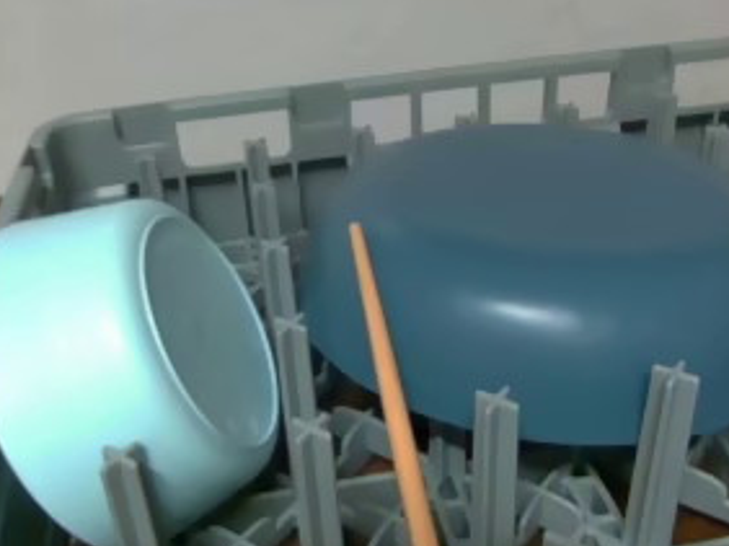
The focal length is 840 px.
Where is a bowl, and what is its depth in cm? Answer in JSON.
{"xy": [120, 355], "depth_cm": 23.3}
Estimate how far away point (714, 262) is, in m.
0.274
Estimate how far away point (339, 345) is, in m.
0.295
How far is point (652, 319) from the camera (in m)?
0.259
